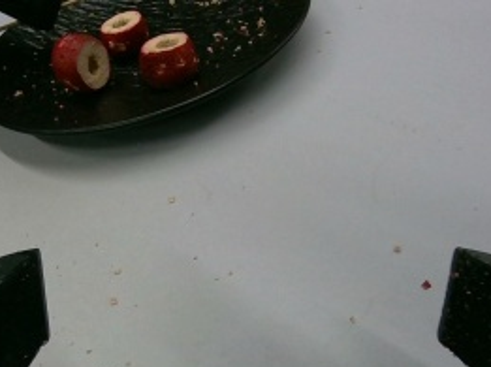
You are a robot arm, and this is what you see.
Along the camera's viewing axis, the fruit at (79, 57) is 212 mm out.
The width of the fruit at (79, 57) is 32 mm.
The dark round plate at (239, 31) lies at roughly 235 mm from the camera.
